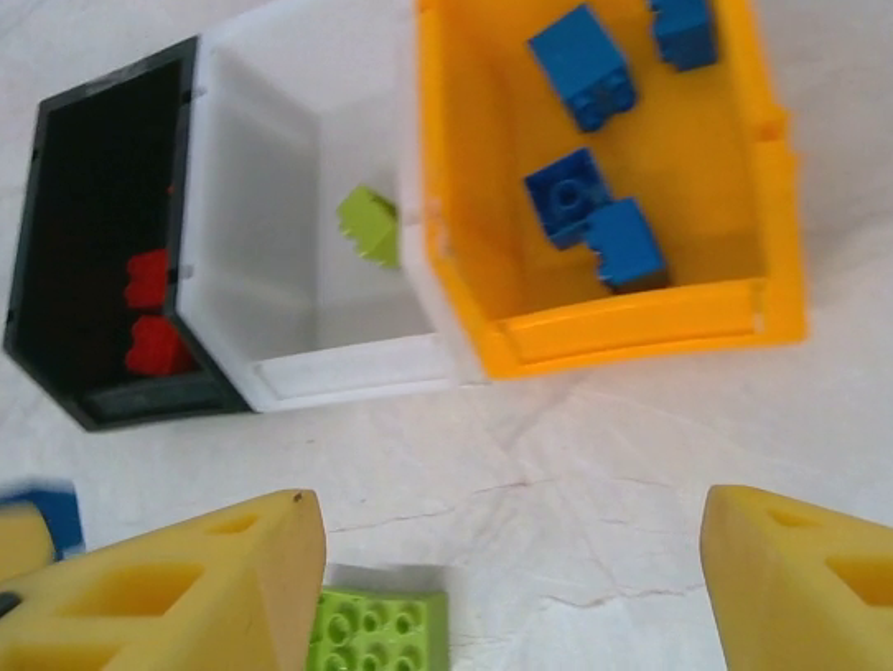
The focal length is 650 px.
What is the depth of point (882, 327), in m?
0.24
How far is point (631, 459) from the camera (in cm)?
26.2
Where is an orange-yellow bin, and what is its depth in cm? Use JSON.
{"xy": [699, 152], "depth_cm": 27.7}
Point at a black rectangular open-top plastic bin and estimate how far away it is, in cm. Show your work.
Location: (106, 180)
Endpoints: (85, 85), (132, 423)
Apparent size = √((132 - 85)² + (423 - 85)²) = 341 px
Physical size ≈ 18.2 cm
Depth = focal length · physical size / apparent size = 650 · 18.2 / 341 = 34.7 cm
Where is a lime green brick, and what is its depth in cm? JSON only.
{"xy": [366, 630], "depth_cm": 26.7}
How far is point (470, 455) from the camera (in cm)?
29.0
